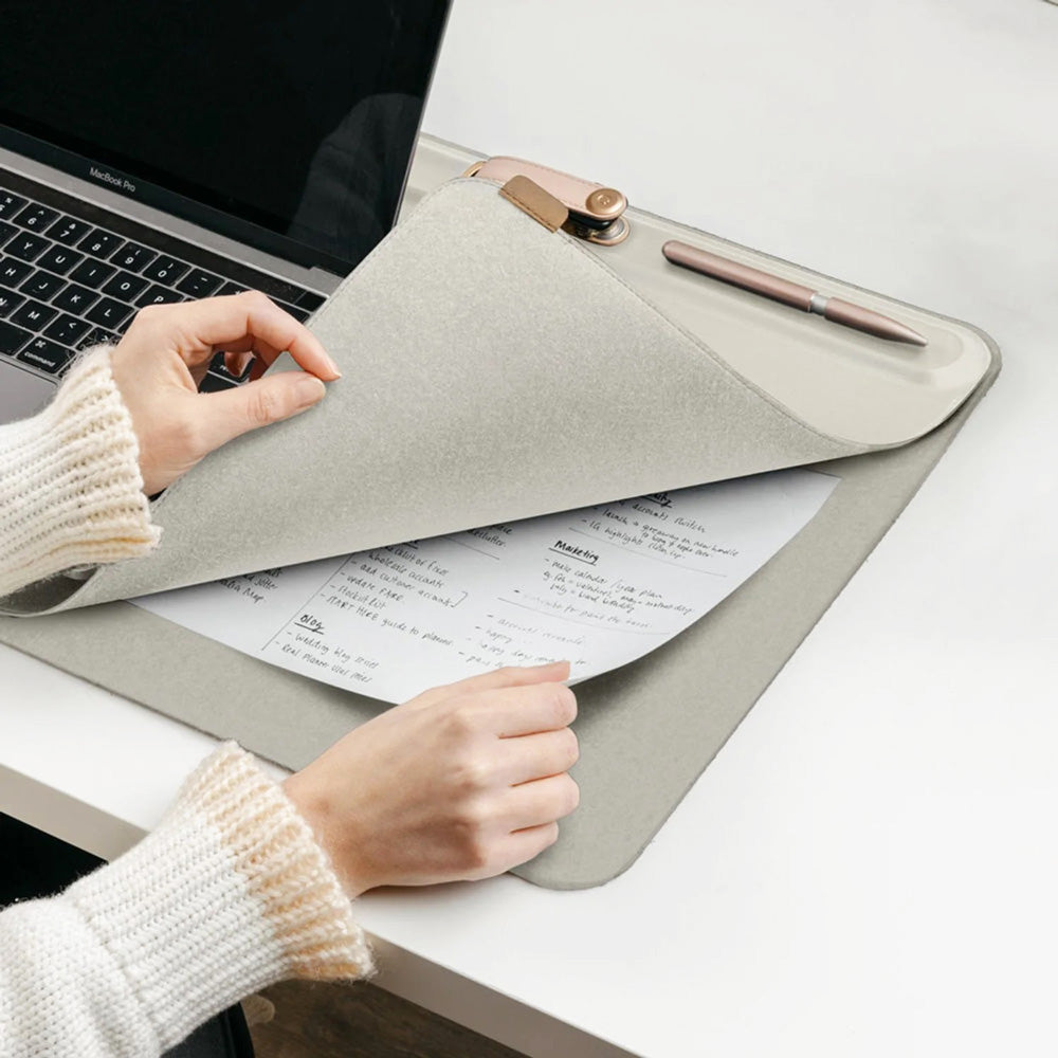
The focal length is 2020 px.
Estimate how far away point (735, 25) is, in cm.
106.0
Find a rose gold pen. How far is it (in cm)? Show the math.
Location: (788, 292)
Endpoints: (661, 248), (928, 343)
Apparent span = sqrt((928 - 661)^2 + (343 - 248)^2) = 283 px
Actual span ≈ 12.3 cm
Depth = focal length * actual span / apparent span = 2020 * 12.3 / 283 = 87.8 cm
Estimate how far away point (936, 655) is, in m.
0.776
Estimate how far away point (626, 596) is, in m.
0.777
